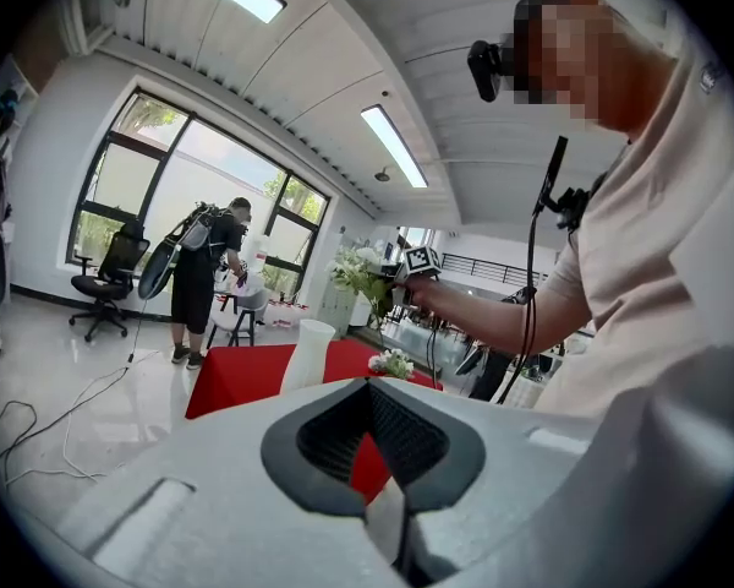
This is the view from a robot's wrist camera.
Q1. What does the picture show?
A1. A fisheye view past a gripper shows a person in a pale shirt holding a device near white flowers, a white vase on a red tablecloth, and another person standing by a window.

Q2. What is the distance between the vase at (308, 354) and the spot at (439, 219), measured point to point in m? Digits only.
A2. 3.59

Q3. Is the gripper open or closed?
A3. Partly open

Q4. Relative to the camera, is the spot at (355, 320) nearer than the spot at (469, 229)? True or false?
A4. False

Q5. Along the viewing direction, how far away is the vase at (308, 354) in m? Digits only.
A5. 0.36

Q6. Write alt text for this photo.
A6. A gripper's view of a white vase on a red-covered table, with people working in a bright room.

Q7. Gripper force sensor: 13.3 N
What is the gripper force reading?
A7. The gripper force reading is 13.3 N.

